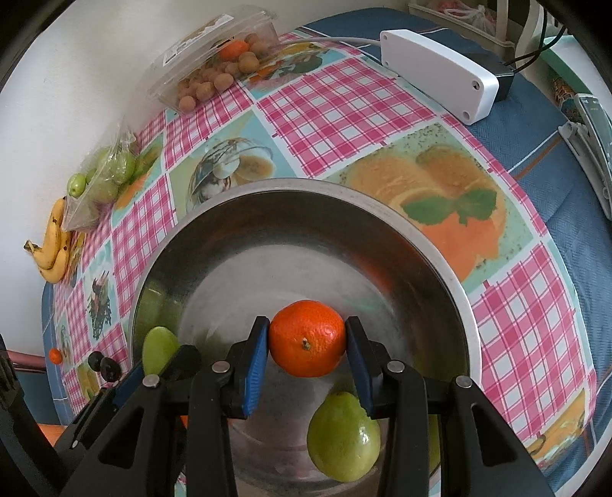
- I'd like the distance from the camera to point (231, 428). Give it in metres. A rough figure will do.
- Approximately 0.13 m.
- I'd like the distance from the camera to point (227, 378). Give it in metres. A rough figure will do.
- Approximately 0.07 m.
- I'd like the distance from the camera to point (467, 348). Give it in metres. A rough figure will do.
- Approximately 0.08 m.
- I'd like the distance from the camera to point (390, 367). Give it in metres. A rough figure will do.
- Approximately 0.07 m.
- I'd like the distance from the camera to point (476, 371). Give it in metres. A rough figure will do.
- Approximately 0.08 m.
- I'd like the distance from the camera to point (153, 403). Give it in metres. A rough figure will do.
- Approximately 0.05 m.
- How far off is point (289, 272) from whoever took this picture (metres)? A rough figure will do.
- Approximately 0.15 m.
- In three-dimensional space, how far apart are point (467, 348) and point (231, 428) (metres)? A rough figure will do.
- Approximately 0.16 m.
